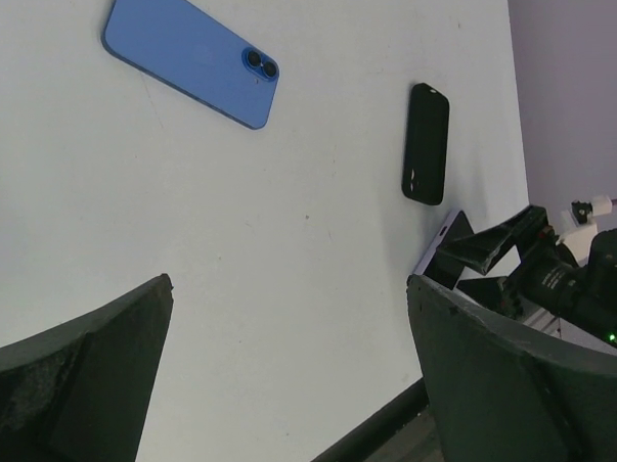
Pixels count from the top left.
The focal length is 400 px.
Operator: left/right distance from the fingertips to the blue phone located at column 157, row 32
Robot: Left 10.2cm.
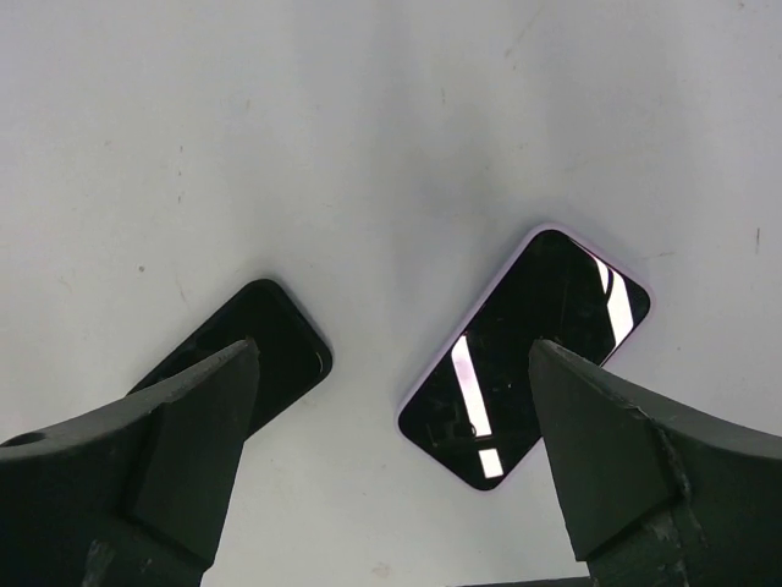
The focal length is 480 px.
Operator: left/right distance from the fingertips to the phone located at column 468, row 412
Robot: Right 4.3cm.
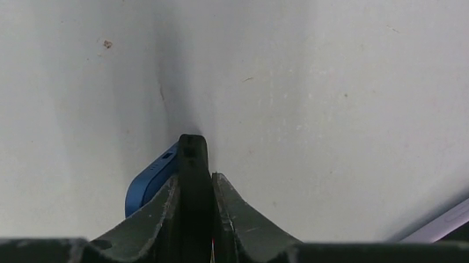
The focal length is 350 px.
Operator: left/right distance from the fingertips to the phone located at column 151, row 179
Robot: Left 1.8cm.
